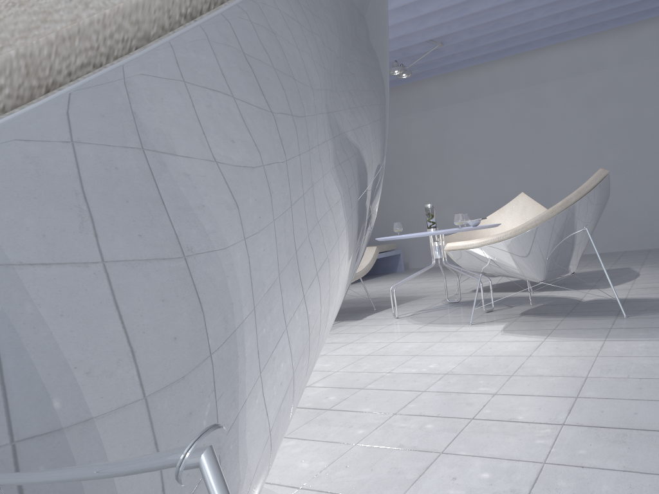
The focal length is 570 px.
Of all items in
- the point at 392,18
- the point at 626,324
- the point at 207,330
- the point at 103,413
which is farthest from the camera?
the point at 392,18

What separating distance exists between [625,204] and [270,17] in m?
7.30

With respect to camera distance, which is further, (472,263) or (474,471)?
(472,263)

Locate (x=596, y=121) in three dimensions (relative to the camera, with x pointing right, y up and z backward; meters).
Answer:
(3.14, 1.47, -6.72)

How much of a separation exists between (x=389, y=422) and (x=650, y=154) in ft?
19.9

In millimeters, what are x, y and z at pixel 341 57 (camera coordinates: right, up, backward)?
(6, 93, -279)

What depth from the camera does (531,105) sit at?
709 centimetres

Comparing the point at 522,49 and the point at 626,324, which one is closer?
the point at 626,324

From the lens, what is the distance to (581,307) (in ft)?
10.8

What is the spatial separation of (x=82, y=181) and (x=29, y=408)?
3.6 inches

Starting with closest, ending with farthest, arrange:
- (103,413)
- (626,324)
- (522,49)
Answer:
(103,413) → (626,324) → (522,49)

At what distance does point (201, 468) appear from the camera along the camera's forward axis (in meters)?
0.33

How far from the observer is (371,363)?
8.36ft

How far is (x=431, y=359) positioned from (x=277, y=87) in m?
2.34

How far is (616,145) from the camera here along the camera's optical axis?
6630 millimetres

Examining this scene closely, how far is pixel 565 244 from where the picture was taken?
292cm

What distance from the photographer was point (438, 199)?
7805 mm

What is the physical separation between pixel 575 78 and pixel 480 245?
4866 mm

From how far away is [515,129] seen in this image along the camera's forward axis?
23.6ft

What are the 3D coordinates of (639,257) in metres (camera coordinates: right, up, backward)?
(3.10, -0.11, -5.70)

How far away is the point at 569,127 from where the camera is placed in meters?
6.88

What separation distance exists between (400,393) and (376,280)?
4.76m

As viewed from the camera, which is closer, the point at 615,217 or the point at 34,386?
the point at 34,386
